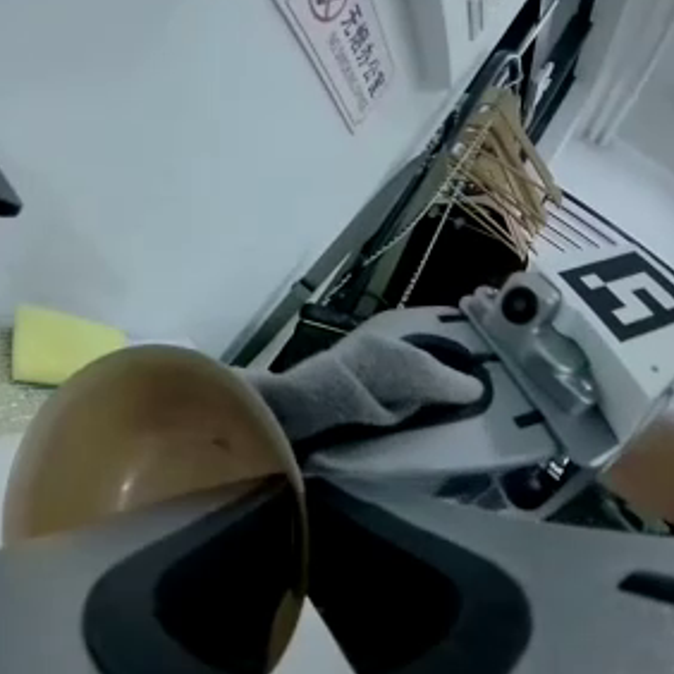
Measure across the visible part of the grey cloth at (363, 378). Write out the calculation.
True size ≈ 3.2 cm
Edge pixels: (351, 335), (377, 427)
Size in the image = √((377 − 351)² + (427 − 335)²) = 96 px
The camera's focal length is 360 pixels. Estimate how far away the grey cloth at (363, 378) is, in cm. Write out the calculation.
Distance = focal length × true size ÷ size in the image = 360 × 3.2 ÷ 96 = 12.0 cm
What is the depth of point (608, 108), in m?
3.549
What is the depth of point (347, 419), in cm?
11.1
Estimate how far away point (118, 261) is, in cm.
33.3
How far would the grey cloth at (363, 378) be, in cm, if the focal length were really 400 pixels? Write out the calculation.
Distance = focal length × true size ÷ size in the image = 400 × 3.2 ÷ 96 = 13.3 cm
